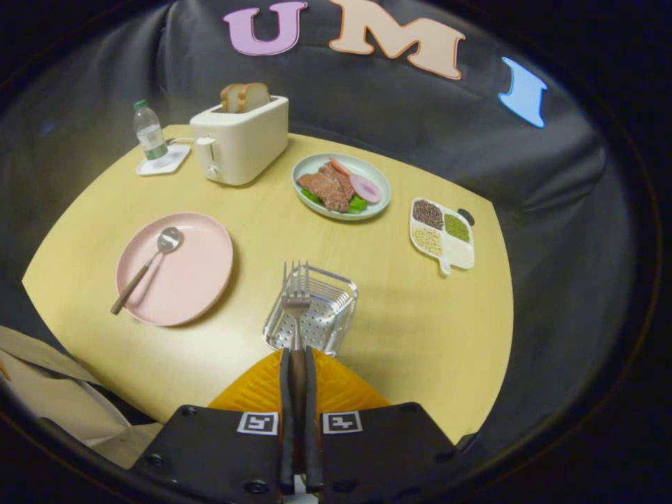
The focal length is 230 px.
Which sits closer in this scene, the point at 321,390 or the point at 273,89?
the point at 321,390

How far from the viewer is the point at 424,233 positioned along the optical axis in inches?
16.80

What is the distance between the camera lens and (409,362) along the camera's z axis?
0.30 m

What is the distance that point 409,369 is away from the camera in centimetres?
29.6

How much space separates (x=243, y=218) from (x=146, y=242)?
19.1 cm

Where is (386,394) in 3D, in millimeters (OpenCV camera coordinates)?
(84, 236, 270)

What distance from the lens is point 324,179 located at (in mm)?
428

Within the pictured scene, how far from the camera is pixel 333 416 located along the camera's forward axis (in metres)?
0.06

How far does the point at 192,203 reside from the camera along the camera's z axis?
387mm

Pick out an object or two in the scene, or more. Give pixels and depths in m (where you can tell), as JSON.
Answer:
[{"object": "desk", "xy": [407, 336], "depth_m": 0.326}, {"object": "fork", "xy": [295, 304], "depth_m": 0.181}, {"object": "wire cutlery holder", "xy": [330, 318]}, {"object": "spoon", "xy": [150, 265], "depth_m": 0.292}, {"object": "pink plate", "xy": [193, 273], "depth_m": 0.306}]

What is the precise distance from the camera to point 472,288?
40.1 centimetres

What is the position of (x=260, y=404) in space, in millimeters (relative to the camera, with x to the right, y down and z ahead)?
(-28, 72, 70)

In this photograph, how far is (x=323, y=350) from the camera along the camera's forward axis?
28.9 cm

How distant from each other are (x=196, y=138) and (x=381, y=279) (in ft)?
1.46

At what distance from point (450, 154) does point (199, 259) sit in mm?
738

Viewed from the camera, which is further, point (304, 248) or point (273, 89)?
point (273, 89)

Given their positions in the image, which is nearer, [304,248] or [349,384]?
[349,384]

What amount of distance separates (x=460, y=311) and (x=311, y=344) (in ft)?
0.91
